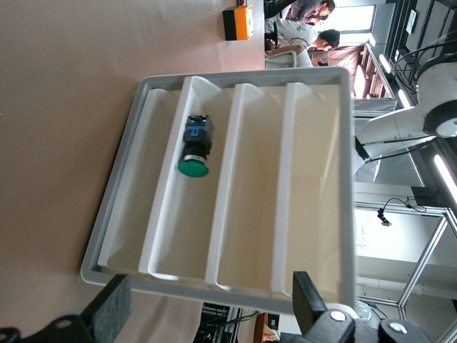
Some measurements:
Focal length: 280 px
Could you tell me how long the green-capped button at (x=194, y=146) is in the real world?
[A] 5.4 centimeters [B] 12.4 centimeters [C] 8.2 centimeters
C
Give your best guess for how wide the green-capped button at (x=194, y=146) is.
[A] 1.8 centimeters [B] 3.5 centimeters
B
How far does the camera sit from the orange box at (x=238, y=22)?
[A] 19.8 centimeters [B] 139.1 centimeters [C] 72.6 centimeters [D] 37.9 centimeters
C
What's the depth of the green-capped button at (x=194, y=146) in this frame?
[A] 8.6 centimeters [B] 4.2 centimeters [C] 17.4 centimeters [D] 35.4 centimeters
D
